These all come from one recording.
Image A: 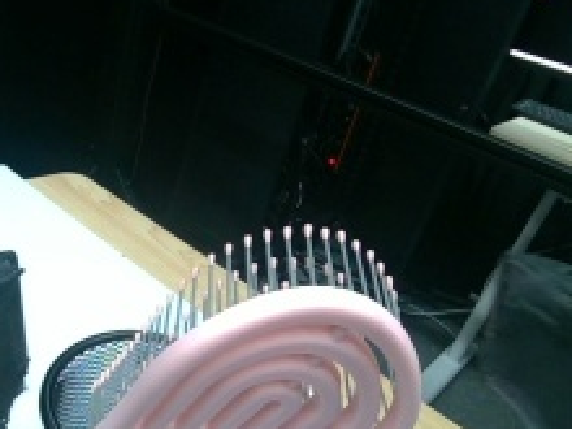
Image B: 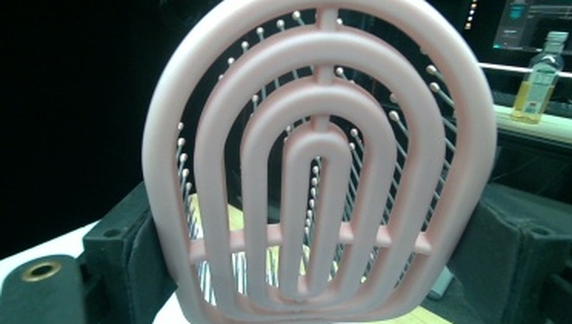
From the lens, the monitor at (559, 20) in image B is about 1.17 m away.
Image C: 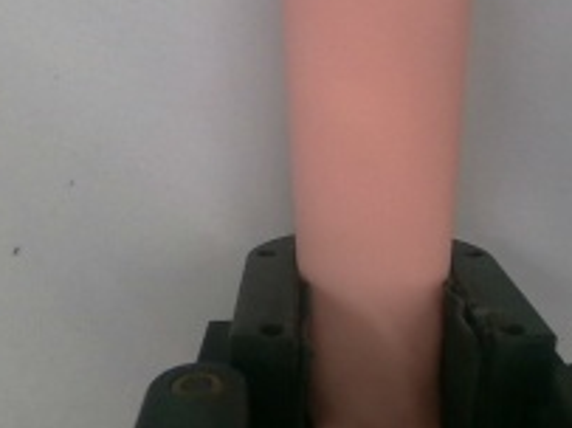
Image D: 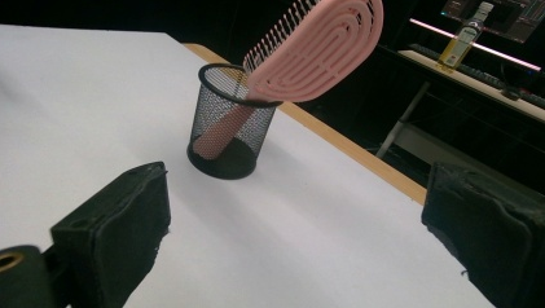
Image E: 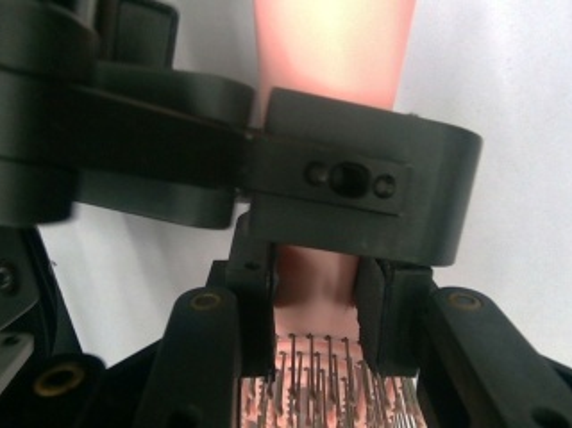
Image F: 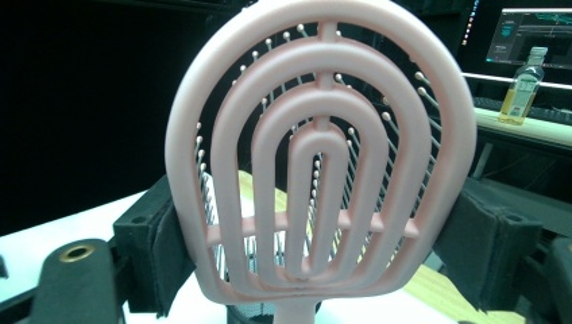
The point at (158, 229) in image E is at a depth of 0.17 m.
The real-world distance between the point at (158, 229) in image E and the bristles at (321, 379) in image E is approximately 0.11 m.
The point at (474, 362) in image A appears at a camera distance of 1.81 m.
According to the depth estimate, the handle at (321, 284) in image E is 0.09 m from the camera.
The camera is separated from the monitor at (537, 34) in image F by 1.18 m.
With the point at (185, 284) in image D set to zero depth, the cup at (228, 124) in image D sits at 0.07 m.
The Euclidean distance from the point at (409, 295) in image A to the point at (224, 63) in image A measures 0.95 m.
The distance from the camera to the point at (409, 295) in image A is 1.92 m.
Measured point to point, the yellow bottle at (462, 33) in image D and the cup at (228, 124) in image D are 1.16 m apart.
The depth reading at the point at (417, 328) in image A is 1.88 m.
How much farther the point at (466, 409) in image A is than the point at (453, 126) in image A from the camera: 0.58 m.
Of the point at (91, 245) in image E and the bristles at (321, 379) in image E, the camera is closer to the bristles at (321, 379) in image E.
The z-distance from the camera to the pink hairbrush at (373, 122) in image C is 0.07 m.
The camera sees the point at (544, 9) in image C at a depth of 0.10 m.
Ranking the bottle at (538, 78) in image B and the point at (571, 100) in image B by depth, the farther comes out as the point at (571, 100) in image B.
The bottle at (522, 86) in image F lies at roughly 0.96 m from the camera.
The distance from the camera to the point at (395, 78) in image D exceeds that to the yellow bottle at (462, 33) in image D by 0.55 m.
